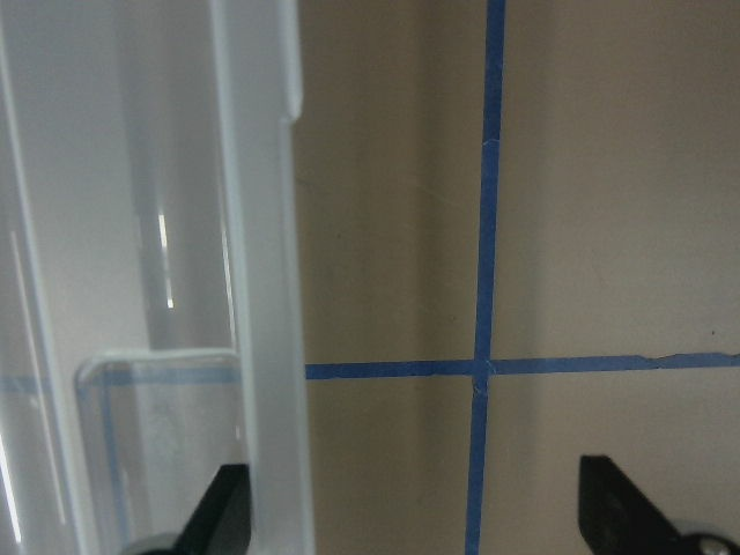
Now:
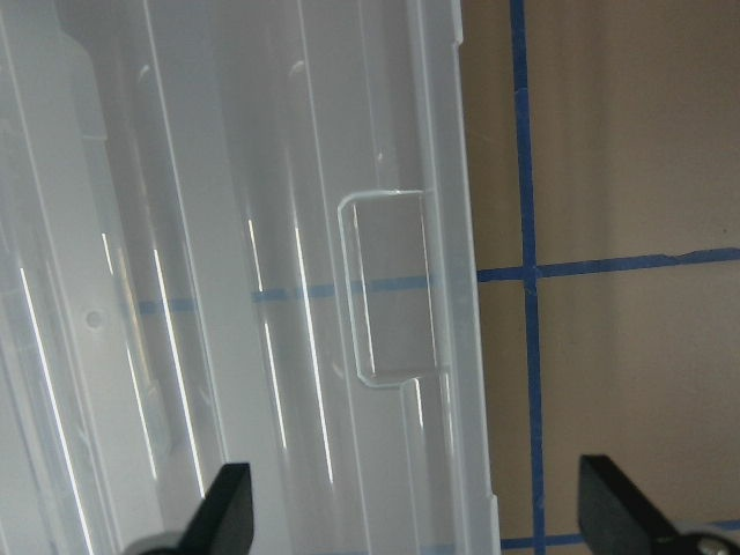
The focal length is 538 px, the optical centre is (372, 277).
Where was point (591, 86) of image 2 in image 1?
[578, 145]
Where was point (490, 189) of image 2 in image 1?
[442, 262]
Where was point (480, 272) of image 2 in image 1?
[418, 364]
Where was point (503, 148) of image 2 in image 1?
[462, 213]
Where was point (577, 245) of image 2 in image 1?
[541, 339]
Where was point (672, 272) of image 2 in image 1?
[648, 377]
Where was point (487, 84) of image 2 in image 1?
[448, 130]
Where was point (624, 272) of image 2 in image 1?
[594, 374]
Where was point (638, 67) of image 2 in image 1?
[637, 128]
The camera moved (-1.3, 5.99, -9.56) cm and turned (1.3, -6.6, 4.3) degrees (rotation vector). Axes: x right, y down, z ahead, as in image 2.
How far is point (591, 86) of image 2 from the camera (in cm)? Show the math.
Match in image 1: (578, 145)
Lens distortion: small
Without the rotation = (578, 145) rotated by (-1.3, 6.6, -4.3) degrees = (640, 133)
Parallax in x = 640 - 591 = 49 px
Pixels from centre = 640 - 372 = 268 px
Depth = (focal length * move right - pixels from centre * move ahead) / parallax = (538 * (-1.3) - 268 * (-9.56)) / 49 = (-699.4 - (-2562.08)) / 49 = 1862.68 / 49 = 38.0 cm
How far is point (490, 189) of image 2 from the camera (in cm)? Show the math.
Match in image 1: (442, 262)
Lens distortion: small
Without the rotation = (442, 262) rotated by (-1.3, 6.6, -4.3) degrees = (505, 266)
Parallax in y = 266 - 189 = 77 px
Pixels from centre = 266 - 277 = -11 px
Depth = (focal length * move down - pixels from centre * move ahead) / parallax = (538 * 5.99 - (-11) * (-9.56)) / 77 = (3222.62 - 105.16) / 77 = 3117.46 / 77 = 40.5 cm
